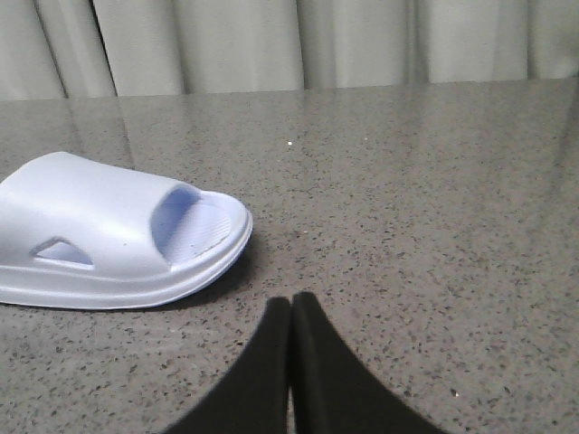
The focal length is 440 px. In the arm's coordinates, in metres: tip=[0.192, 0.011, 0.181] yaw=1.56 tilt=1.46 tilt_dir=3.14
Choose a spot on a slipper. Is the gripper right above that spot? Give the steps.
Slipper: pixel (108, 235)
Where the gripper would land: below the picture
Error right in the picture ≈ -0.091 m
Error up in the picture ≈ 0.097 m
Picture right, in the arm's axes = (cos(yaw), sin(yaw)) = (cos(1.56), sin(1.56)) = (0.011, 1.000)
Picture up, in the arm's axes = (-sin(yaw), cos(yaw)) = (-1.000, 0.011)
Move = error right · picture right + error up · picture up = -0.091 · (0.011, 1.000) + 0.097 · (-1.000, 0.011) = (-0.098, -0.090) m
Target = tip + move = (0.192, 0.011) + (-0.098, -0.090) = (0.094, -0.079) m
Distance to move = √((-0.098)² + (-0.090)²) = 0.133 m
Lined up (within 0.02 m)? 0.133 ≥ 0.02, so no
